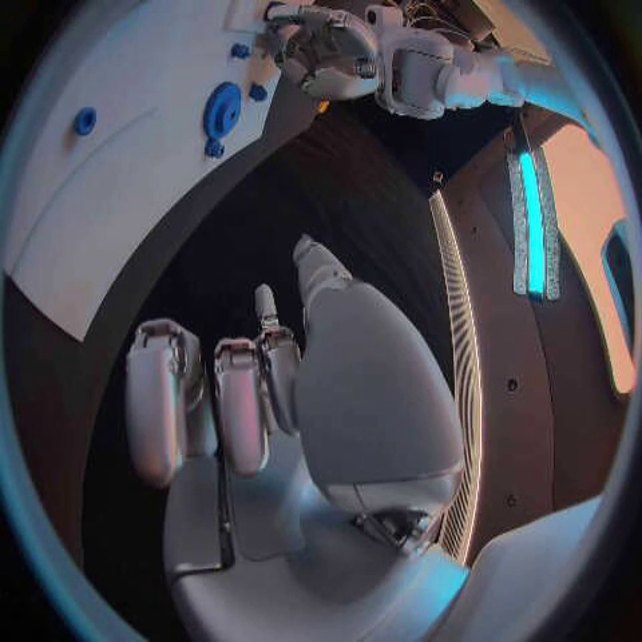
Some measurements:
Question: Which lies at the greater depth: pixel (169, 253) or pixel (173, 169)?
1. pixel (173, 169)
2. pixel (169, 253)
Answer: 2

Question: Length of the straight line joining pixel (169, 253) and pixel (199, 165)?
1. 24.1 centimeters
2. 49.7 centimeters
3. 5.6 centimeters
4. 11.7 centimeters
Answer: 4

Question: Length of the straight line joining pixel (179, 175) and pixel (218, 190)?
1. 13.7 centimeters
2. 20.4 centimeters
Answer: 1

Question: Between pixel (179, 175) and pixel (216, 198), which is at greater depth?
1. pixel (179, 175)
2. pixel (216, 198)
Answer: 2

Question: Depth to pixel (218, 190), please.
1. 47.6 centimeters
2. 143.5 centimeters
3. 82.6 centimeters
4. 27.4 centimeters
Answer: 4

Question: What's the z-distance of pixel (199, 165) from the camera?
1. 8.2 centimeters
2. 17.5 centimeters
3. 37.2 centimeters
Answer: 2

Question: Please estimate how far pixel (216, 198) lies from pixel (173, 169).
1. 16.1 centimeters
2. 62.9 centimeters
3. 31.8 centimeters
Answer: 1

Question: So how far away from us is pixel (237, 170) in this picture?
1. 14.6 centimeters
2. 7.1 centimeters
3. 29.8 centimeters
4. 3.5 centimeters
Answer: 3

